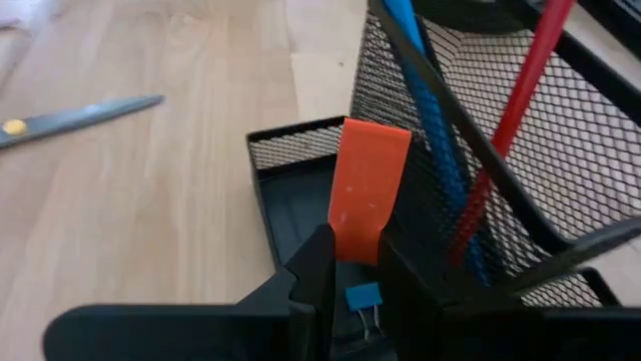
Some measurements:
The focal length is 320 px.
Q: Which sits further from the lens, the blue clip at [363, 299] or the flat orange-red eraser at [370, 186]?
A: blue clip
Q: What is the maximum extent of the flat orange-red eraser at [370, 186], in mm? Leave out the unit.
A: 44
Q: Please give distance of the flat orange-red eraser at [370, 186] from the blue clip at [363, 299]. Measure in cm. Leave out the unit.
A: 7.1
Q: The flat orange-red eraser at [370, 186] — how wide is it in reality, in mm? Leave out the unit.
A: 19
